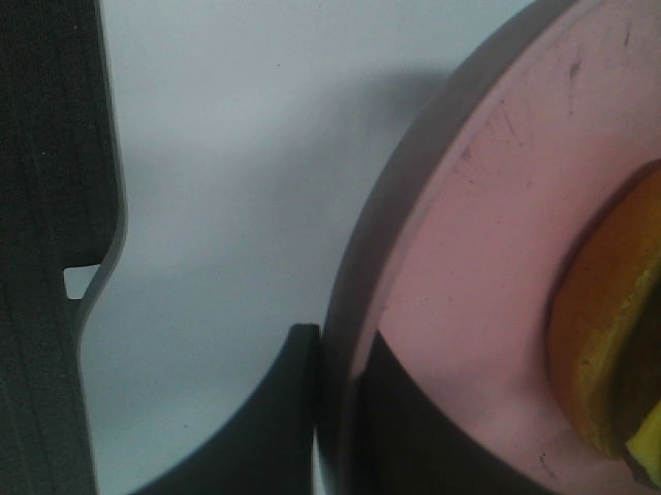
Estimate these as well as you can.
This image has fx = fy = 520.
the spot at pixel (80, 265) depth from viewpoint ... 0.22 m.
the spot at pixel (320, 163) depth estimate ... 0.24 m.
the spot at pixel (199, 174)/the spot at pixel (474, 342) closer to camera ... The spot at pixel (474, 342).
